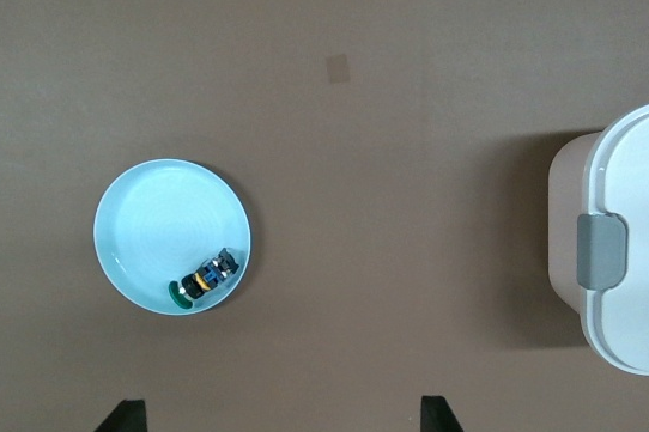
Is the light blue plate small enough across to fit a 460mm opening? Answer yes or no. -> Yes
